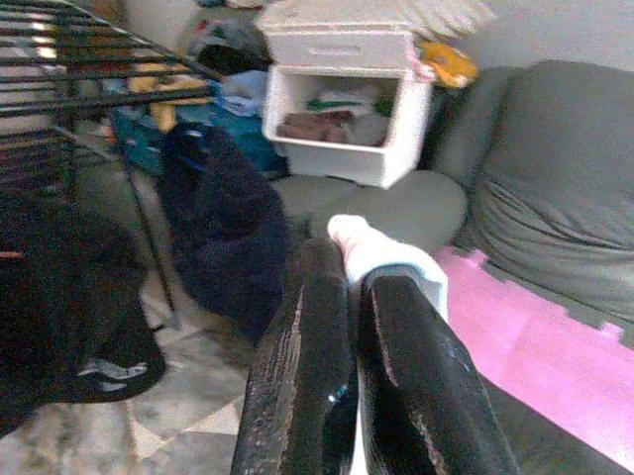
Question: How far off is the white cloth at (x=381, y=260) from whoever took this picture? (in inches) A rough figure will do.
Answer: Around 3 inches.

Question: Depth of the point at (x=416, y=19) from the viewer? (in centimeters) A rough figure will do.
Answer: It's roughly 110 centimeters from the lens.

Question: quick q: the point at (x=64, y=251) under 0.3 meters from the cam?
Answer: no

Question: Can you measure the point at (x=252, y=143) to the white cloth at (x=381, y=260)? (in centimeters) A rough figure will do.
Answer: I get 96 centimeters.

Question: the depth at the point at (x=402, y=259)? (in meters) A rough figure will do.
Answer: Around 0.08 meters.

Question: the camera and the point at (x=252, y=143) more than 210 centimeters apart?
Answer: no

